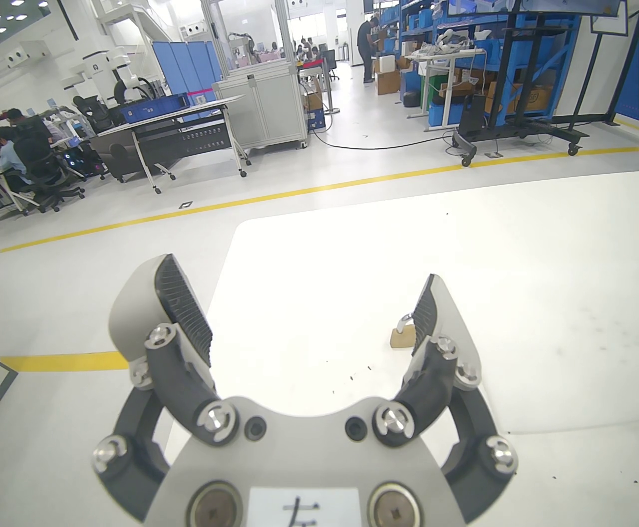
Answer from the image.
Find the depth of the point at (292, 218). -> Approximately 49.9 centimeters.
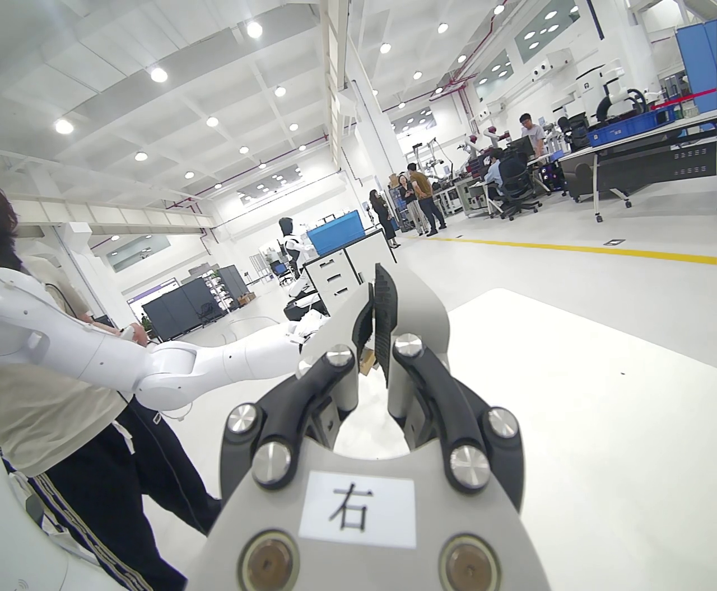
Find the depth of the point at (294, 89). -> Approximately 449.9 centimeters.
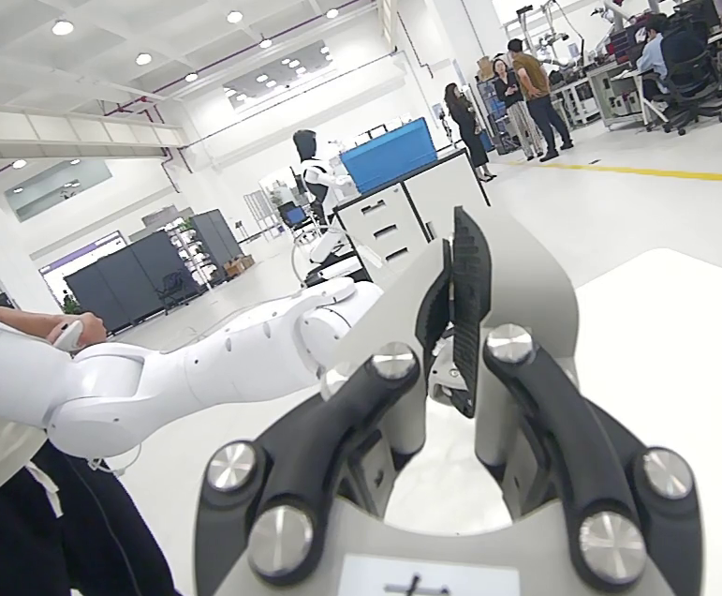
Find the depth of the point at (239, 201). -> Approximately 640.5 centimeters.
